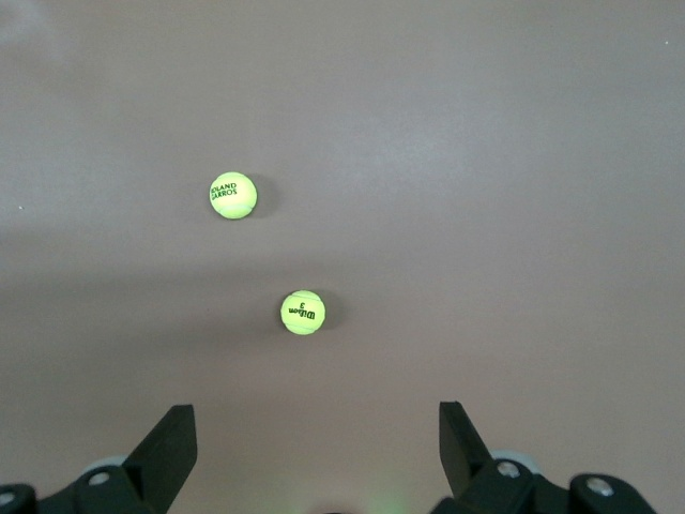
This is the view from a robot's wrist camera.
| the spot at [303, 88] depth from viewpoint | 24.7in |
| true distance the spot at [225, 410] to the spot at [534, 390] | 20.8in |
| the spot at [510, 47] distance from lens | 24.3in |
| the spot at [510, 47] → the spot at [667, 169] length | 12.3in |
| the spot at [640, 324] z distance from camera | 26.8in |
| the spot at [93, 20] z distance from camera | 24.2in |
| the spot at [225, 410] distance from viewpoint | 27.9in |
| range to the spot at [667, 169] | 25.3in |
